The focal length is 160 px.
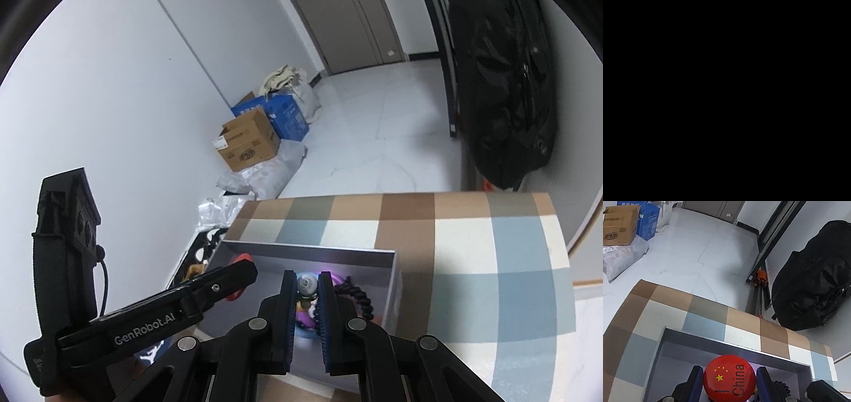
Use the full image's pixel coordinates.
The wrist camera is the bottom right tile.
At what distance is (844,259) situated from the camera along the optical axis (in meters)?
0.317

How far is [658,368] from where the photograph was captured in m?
0.151

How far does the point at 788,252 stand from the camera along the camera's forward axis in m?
0.997

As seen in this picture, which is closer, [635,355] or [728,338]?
[635,355]

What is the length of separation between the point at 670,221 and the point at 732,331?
166.3cm

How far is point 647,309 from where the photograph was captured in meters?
0.202

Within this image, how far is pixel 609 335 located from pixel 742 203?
7.565ft

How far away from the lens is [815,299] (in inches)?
16.18

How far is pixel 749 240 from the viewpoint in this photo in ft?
6.039

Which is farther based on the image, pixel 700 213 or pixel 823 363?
pixel 700 213

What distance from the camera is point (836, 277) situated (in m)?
0.343

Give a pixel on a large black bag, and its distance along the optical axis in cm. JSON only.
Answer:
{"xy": [825, 275], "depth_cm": 36.6}

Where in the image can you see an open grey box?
[725, 351]

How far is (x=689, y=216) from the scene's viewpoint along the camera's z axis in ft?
5.702

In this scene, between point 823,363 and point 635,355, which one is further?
point 823,363

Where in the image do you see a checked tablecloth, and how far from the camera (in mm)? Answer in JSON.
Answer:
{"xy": [704, 313], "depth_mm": 238}

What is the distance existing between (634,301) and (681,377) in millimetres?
130

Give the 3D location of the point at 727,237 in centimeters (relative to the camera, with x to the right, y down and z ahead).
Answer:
(0.3, -70.9, 161.7)

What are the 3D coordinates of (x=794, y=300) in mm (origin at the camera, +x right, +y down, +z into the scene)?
(215, -10, 466)

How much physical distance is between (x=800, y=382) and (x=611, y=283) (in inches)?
36.24

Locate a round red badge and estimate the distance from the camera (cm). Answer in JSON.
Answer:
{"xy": [729, 383], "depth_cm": 10.1}
